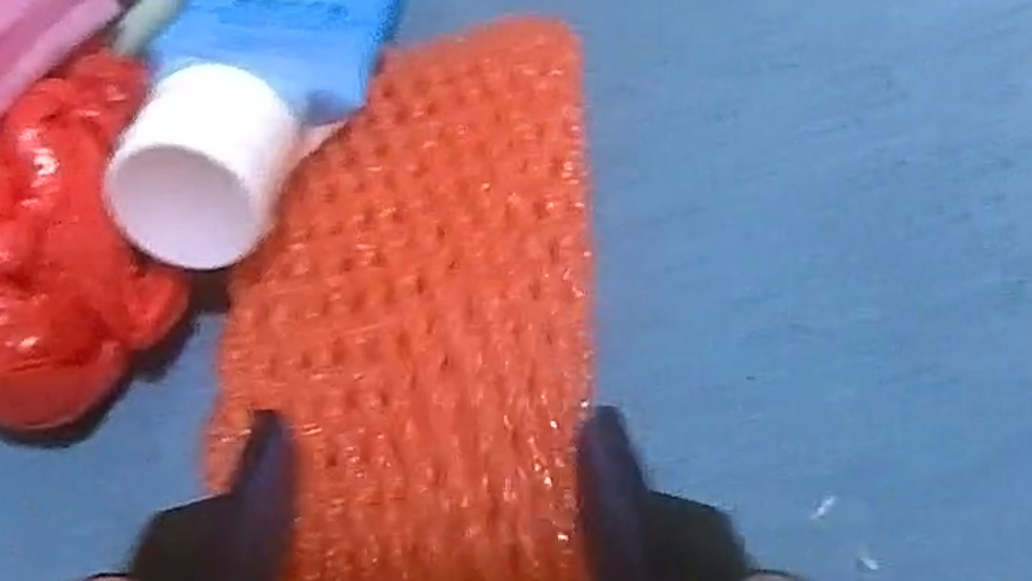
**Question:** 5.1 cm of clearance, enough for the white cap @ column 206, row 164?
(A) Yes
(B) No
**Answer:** A

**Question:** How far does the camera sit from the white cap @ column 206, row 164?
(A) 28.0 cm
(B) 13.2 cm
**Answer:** B

